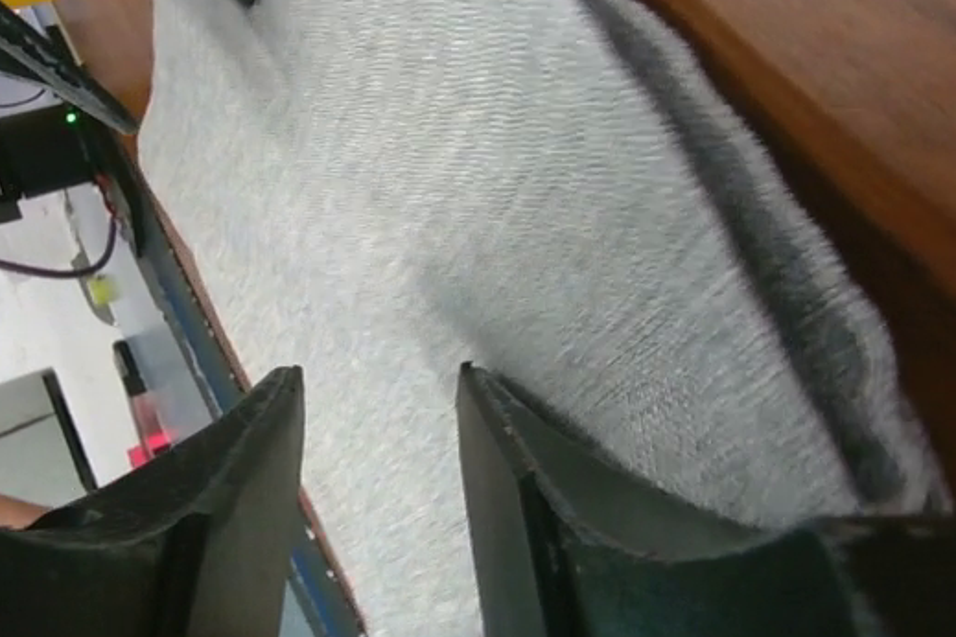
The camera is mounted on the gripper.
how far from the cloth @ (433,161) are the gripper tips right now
4.6 cm
